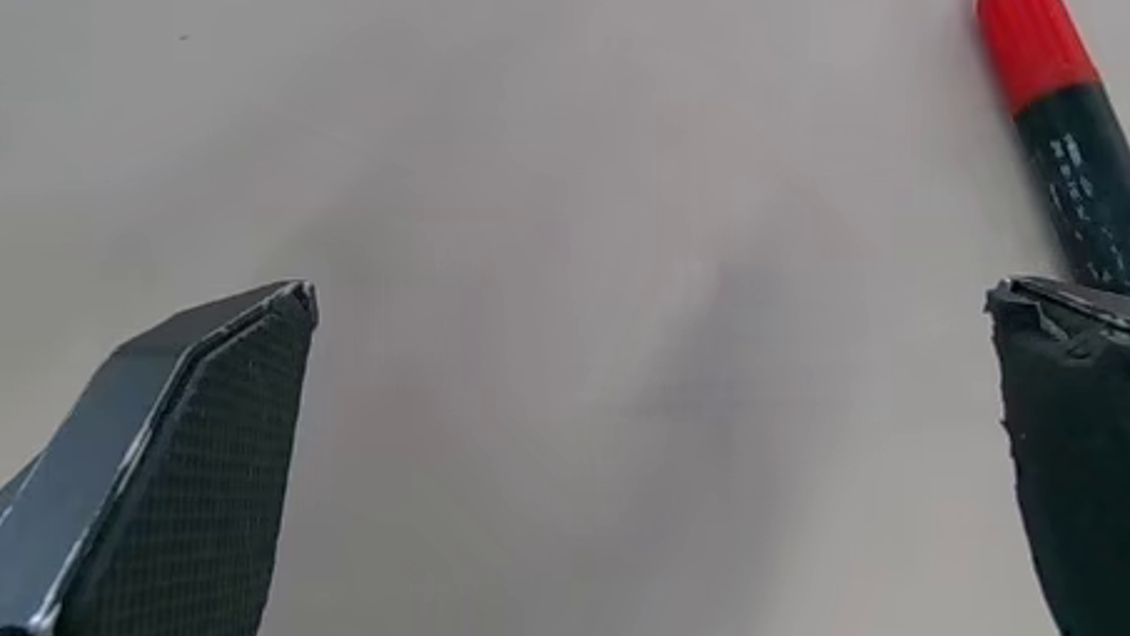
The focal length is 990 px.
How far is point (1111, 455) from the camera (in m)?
0.075
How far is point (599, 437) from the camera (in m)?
0.138
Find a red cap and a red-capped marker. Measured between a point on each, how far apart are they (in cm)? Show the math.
Red cap: pixel (1033, 41), depth ~ 19.4 cm
Red-capped marker: pixel (1083, 165), depth ~ 18.3 cm
Difference across the image ~ 2.6 cm
Depth difference = 19.4 - 18.3 = 1.1 cm
Distance = sqrt(difference across the image**2 + depth difference**2) = sqrt(2.6**2 + 1.1**2) = 2.8 cm
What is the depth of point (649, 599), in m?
0.131
